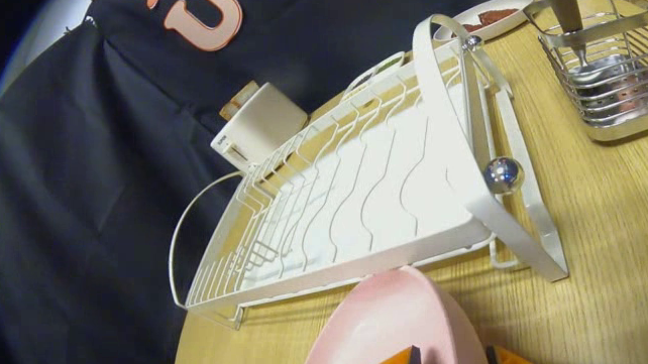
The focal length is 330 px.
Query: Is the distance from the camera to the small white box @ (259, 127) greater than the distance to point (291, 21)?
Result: no
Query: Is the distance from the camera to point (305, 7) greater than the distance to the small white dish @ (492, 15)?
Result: yes
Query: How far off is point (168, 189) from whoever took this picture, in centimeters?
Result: around 109.1 centimeters
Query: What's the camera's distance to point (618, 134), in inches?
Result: around 5.6 inches
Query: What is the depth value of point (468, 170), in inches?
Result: around 4.1 inches
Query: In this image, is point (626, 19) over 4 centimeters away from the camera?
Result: yes
